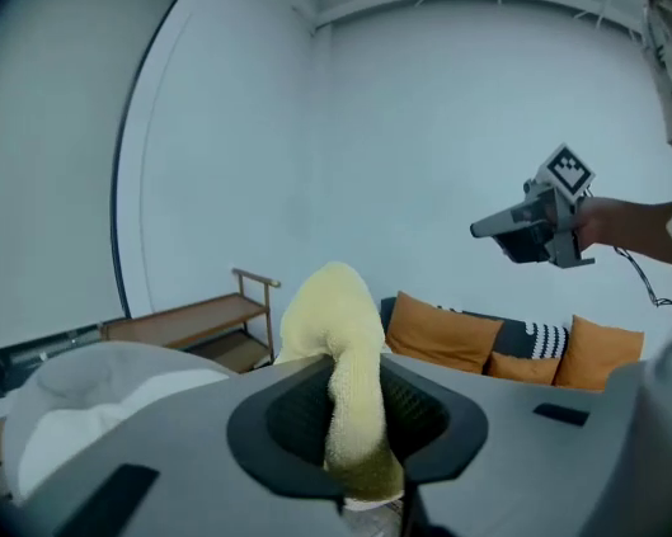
cloth pixel = (333, 311)
point (381, 146) ↔ point (338, 109) distance (centimetres) = 47.3
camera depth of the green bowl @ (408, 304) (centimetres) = Not found
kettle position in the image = No kettle visible
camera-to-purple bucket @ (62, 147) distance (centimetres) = Not in the image
